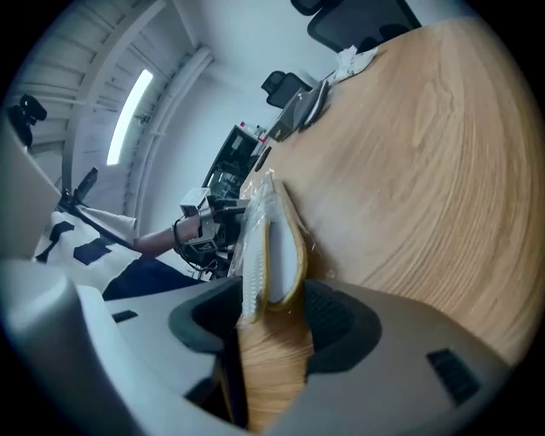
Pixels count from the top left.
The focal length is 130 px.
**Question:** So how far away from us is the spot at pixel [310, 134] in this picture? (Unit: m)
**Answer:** 0.27

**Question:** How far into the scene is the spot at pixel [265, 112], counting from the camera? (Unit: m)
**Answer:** 2.22

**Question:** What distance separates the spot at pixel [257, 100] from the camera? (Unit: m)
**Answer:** 2.06

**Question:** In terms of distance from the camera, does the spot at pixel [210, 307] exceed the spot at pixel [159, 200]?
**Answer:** no

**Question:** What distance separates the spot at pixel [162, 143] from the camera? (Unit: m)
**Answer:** 2.00

